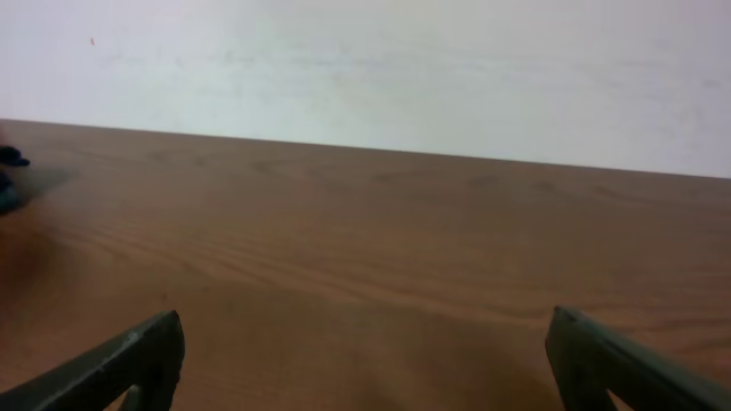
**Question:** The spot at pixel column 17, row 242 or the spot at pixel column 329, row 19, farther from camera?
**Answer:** The spot at pixel column 329, row 19

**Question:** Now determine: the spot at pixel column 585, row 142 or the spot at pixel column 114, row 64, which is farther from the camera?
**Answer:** The spot at pixel column 114, row 64

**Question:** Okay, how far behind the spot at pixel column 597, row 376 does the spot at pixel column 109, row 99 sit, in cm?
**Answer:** 65.2 centimeters

